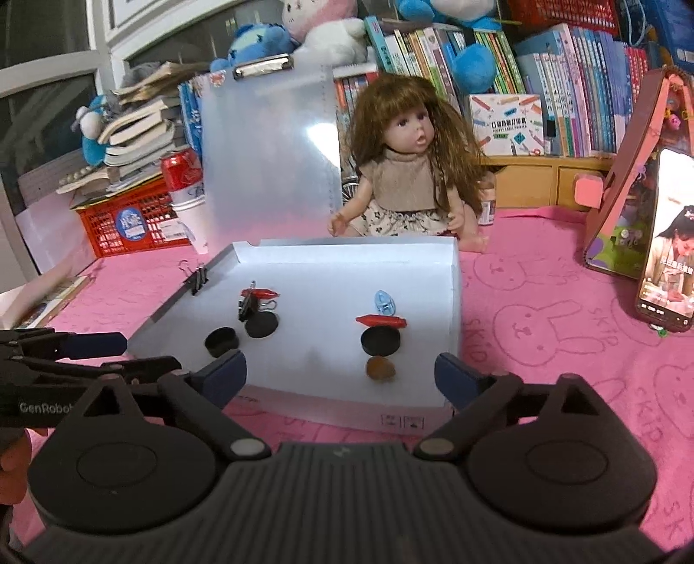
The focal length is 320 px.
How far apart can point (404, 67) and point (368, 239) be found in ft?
0.996

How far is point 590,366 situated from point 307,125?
1.523 feet

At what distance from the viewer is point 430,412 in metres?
0.170

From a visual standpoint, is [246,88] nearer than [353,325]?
No

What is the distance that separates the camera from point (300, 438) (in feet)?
0.660

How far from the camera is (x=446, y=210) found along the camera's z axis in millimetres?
396

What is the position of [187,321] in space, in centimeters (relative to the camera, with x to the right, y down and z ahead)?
(-17.7, 5.2, 33.6)

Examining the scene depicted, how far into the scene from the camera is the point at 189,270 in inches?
18.56

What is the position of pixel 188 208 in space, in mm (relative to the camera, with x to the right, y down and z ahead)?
(-249, -109, 471)

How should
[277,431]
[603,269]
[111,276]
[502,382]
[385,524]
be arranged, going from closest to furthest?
[385,524] → [502,382] → [277,431] → [603,269] → [111,276]

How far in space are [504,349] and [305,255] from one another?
26.2cm

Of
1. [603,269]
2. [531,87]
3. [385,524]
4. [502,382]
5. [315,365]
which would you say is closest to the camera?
[385,524]

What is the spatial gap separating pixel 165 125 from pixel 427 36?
0.466 m

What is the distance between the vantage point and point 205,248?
0.515m

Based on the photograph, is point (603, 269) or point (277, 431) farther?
point (603, 269)

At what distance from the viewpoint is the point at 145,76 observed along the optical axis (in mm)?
531

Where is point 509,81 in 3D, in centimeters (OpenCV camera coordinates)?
(27.4, -32.1, 41.1)

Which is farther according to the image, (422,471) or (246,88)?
(246,88)

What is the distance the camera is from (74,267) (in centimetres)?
58.2

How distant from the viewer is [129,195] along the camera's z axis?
0.540 metres

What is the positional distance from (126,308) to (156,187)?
0.249m

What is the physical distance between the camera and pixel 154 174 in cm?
48.7

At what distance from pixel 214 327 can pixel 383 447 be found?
0.304 m
